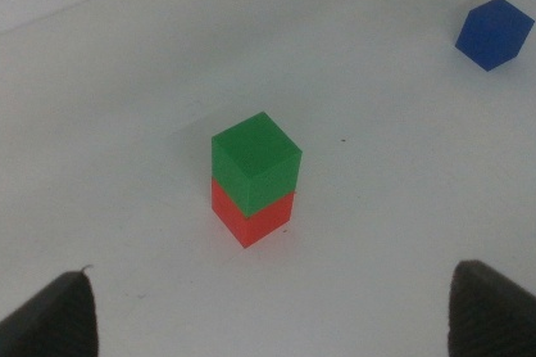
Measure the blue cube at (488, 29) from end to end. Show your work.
True span: about 7.0 cm
Endpoints: (468, 15), (518, 51)
Apparent span = sqrt((518 - 468)^2 + (51 - 15)^2) = 62 px
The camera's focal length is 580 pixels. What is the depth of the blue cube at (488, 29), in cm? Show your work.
Distance from the camera = focal length * true span / apparent span = 580 * 7.0 / 62 = 65.5 cm
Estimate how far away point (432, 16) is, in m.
0.712
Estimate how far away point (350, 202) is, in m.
0.540
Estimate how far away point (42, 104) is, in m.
0.613
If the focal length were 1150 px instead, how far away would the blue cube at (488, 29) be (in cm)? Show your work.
Distance from the camera = focal length * true span / apparent span = 1150 * 7.0 / 62 = 129.8 cm
